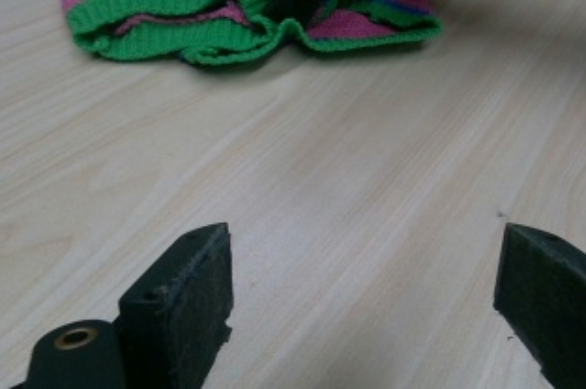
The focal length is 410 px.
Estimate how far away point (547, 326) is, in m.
0.080
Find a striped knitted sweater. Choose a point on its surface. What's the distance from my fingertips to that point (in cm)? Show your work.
Where the fingertips would meet: at (366, 247), depth ≈ 11.2 cm
Striped knitted sweater: at (214, 32), depth ≈ 21.7 cm
Forward = object depth - fingertip depth = 21.7 - 11.2 = 10.5 cm
Right of the fingertips ≈ -7.2 cm
Down from the fingertips ≈ -10.9 cm
Straight-line distance = sqrt(forward^2 + right^2 + down^2) = sqrt(10.5^2 + (-7.2)^2 + (-10.9)^2) = 16.8 cm
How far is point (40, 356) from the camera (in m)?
0.061
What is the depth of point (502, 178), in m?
0.190
